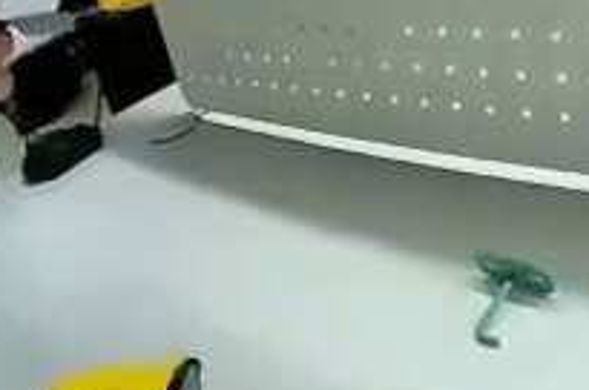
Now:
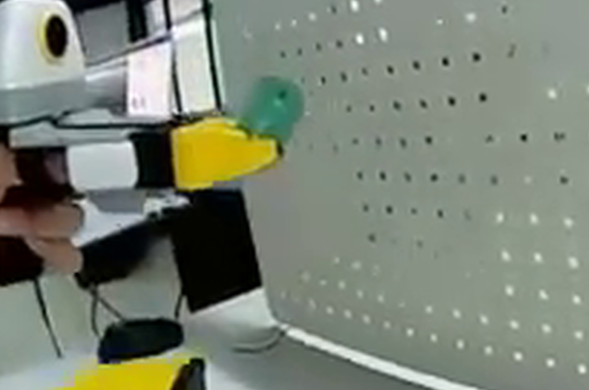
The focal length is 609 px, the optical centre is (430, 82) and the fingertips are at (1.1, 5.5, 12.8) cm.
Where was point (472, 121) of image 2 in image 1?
out of view
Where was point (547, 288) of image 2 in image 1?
[453, 60]
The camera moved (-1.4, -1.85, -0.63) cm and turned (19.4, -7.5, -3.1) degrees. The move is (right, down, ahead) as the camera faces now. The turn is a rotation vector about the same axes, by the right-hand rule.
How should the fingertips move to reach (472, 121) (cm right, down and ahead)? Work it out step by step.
In image 1: out of view, so can't triangulate
Depth ≈ 39.0 cm
Right of the camera = (x - centre x) * depth / focal length = (472 - 430) * 39.0 / 609 = 2.7 cm
Down from the camera = (y - centre y) * depth / focal length = (121 - 82) * 39.0 / 609 = 2.5 cm
From the fingertips = (right, down, depth) - fingertips = (2.7, 2.5, 39.0) - (1.1, 5.5, 12.8) = (1.6, -3.0, 26.2) cm
Between the fingers? no
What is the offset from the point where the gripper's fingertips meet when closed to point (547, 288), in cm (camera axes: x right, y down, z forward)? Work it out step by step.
In image 1: (453, 60)
Lens distortion: too large to triangulate
Depth ≈ 36.8 cm
Right of the camera ≈ 7.4 cm
Down from the camera ≈ 13.2 cm
From the fingertips = (right, down, depth) - fingertips = (7.4, 13.2, 36.8) - (1.1, 5.5, 12.8) = (6.3, 7.7, 24.0) cm
Between the fingers? no
